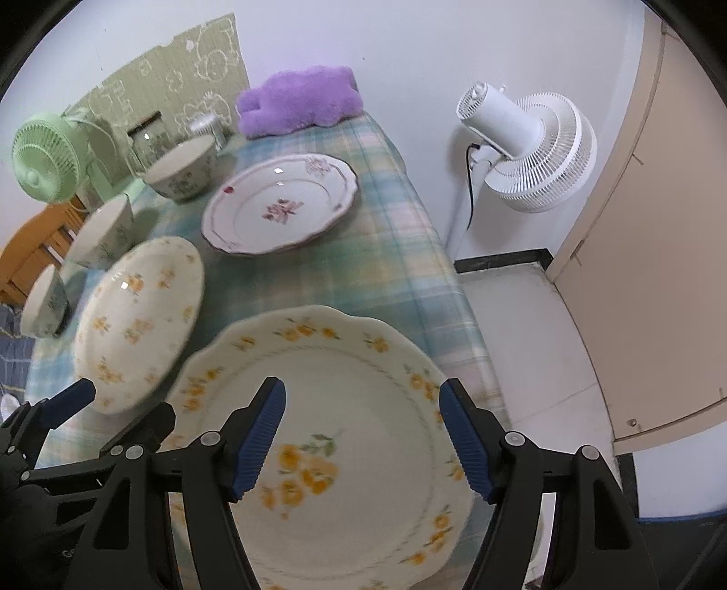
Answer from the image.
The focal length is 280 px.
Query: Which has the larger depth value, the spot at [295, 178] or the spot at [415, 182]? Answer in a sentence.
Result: The spot at [415, 182], it's more distant.
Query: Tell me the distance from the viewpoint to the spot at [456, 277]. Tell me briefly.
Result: 24.6 cm.
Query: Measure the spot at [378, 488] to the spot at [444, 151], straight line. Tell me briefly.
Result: ~71.3 cm
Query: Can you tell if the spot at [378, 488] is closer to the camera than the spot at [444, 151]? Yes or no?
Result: Yes.
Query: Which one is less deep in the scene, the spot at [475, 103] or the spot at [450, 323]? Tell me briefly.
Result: The spot at [450, 323].
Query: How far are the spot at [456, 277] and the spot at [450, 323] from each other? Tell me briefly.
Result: About 5.1 cm.
